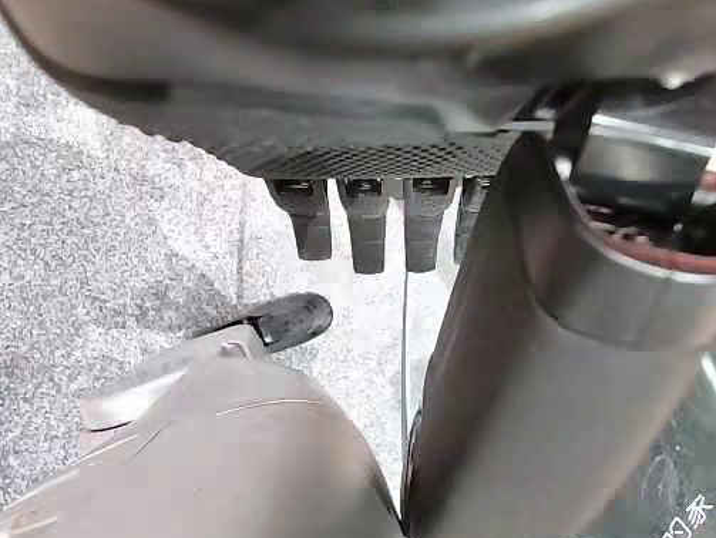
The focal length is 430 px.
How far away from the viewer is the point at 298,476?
0.258ft

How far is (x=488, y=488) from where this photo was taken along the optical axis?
0.222 ft

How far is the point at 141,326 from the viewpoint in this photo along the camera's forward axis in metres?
0.569

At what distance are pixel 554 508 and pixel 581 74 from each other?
6.5 centimetres

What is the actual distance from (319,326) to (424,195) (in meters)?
0.494

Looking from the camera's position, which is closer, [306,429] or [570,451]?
[570,451]

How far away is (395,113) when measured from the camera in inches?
2.27

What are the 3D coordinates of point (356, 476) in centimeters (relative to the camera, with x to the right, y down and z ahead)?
(-0.1, 4.5, 8.9)

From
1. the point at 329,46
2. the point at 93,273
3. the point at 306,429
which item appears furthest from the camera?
the point at 93,273

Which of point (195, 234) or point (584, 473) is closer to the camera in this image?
point (584, 473)

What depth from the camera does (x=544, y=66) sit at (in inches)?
1.86

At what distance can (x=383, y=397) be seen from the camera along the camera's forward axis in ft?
2.072

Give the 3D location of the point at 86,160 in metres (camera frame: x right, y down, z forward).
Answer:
(-0.335, -0.132, 0.571)

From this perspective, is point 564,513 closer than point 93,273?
Yes

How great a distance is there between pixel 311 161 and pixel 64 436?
0.587 metres

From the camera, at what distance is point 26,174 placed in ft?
1.823

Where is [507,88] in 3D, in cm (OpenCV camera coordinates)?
(1.8, -2.1, 5.1)

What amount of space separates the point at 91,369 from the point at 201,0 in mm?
610

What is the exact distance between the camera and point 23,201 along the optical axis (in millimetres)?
552

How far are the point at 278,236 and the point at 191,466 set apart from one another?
55.6cm

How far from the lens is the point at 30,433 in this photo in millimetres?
517

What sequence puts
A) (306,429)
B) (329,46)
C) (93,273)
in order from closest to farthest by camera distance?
(329,46) → (306,429) → (93,273)

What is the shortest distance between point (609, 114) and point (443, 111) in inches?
0.79
